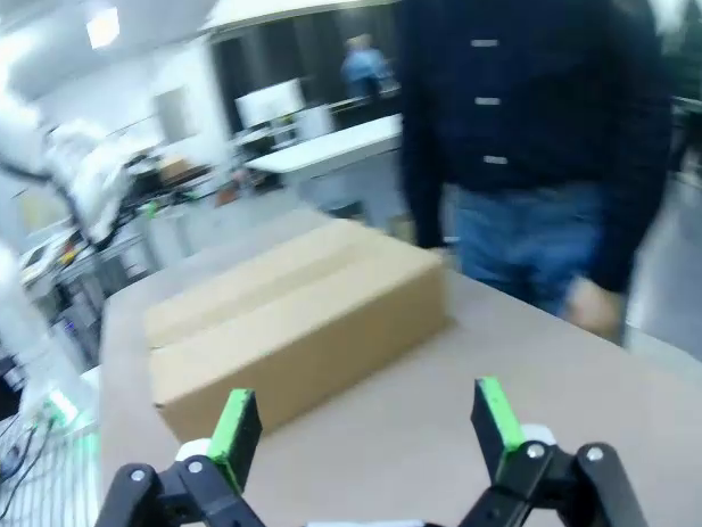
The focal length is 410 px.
In the real scene, the box @ (296,319) and the point at (422,146) are separated by 0.378 m, point to point.
The range from the camera to the box @ (296,319) is 0.425 m.
The depth at the point at (592,342) is 0.412 m.
When the point at (422,146) and the point at (552,151) are compared by camera distance, the farther is the point at (422,146).
